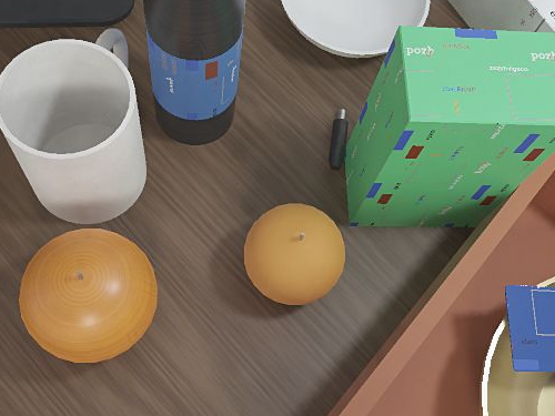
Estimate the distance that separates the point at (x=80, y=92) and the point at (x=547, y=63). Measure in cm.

Around 29.9 centimetres, point to point.

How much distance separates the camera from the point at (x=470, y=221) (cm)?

Around 52.5 centimetres.

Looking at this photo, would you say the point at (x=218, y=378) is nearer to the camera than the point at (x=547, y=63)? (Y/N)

N

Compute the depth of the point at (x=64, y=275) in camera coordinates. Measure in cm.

It's about 41.8 centimetres away.

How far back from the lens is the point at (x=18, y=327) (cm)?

Depth: 47.8 centimetres.

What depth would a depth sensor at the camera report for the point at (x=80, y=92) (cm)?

Its depth is about 49.0 centimetres.

